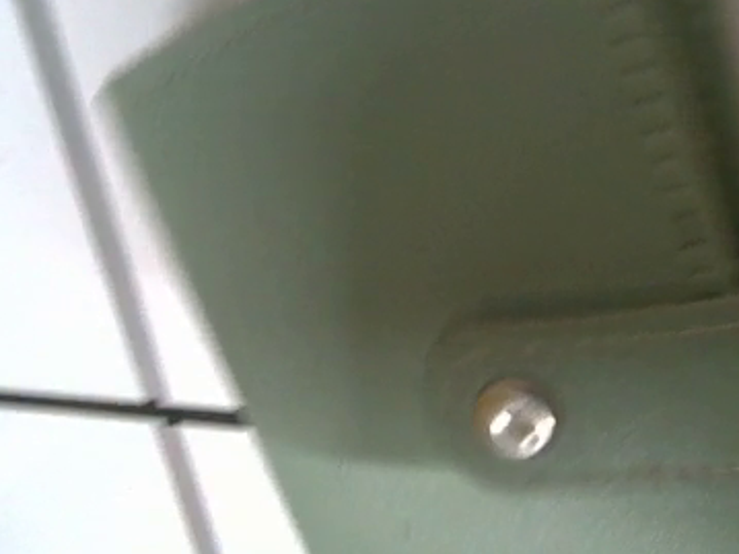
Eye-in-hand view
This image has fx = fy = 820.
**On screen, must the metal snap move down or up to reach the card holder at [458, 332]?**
Up.

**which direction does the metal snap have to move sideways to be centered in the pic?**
Left.

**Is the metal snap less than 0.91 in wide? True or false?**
True.

